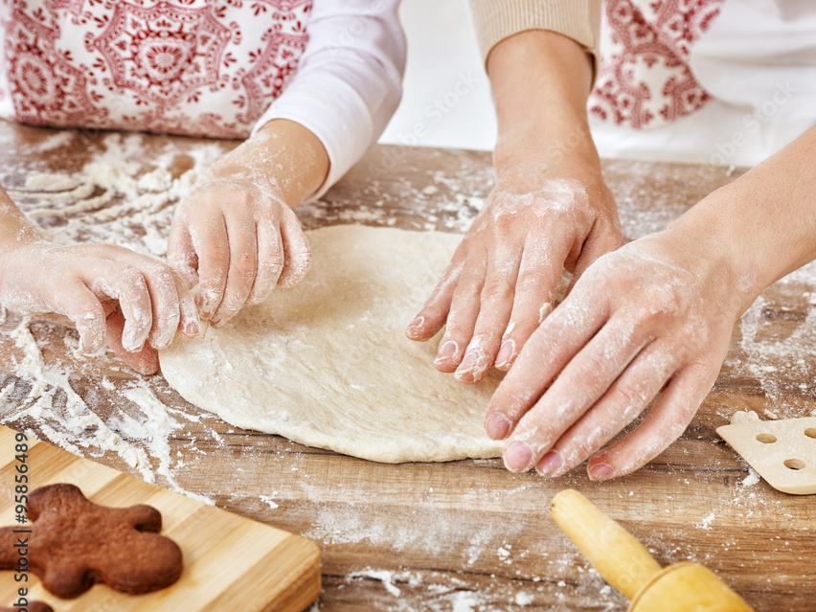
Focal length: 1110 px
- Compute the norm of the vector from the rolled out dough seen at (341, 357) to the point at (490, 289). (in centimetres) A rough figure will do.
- 13 centimetres.
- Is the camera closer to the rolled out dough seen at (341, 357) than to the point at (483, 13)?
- Yep.
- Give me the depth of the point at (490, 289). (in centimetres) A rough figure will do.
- 85 centimetres.
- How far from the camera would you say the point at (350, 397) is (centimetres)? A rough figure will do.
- 83 centimetres.
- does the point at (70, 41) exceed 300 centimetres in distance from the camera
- Nope.
